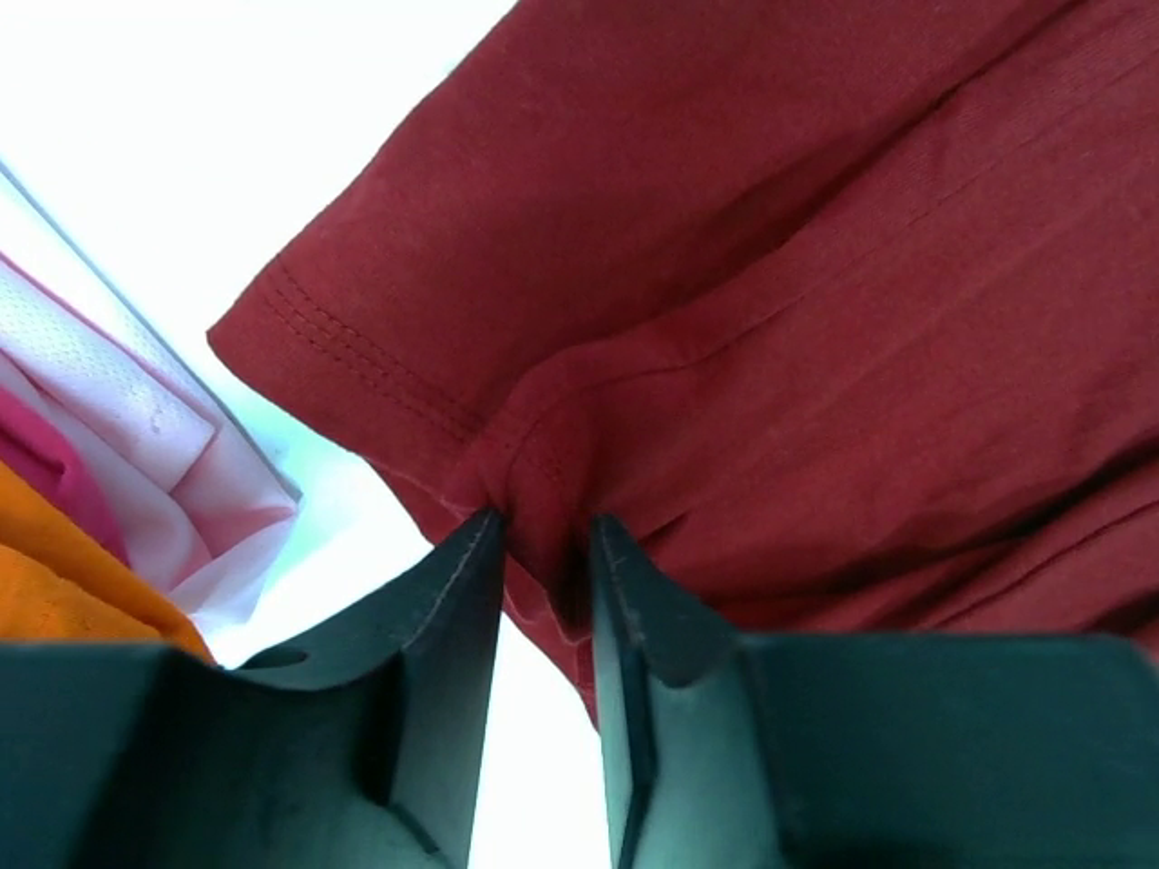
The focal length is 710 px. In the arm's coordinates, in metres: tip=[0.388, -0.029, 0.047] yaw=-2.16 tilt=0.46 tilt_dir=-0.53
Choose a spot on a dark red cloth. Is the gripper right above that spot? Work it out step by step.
Dark red cloth: at (774, 281)
Going straight down, the gripper lands at: (545, 526)
Error right in the image ≈ 0.046 m
Error up in the image ≈ 0.048 m
Image right, in the arm's axes = (cos(yaw), sin(yaw)) = (cos(-2.16), sin(-2.16)) = (-0.556, -0.831)
Image up, in the arm's axes = (-sin(yaw), cos(yaw)) = (0.831, -0.556)
Move = error right × image right + error up × image up = 0.046 × (-0.556, -0.831) + 0.048 × (0.831, -0.556) = (0.014, -0.065) m
New position = tip + move = (0.388, -0.029) + (0.014, -0.065) = (0.402, -0.094) m
Distance to move = √(0.014² + (-0.065)²) = 0.066 m
Lined up (within 0.02 m)? 0.066 ≥ 0.02, so no
